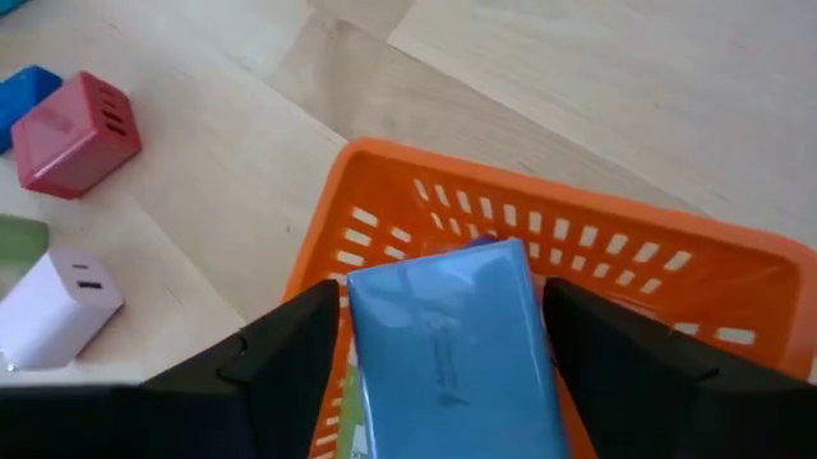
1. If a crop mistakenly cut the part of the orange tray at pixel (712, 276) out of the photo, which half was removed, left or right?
Right.
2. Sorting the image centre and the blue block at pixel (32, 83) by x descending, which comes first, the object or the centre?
The centre.
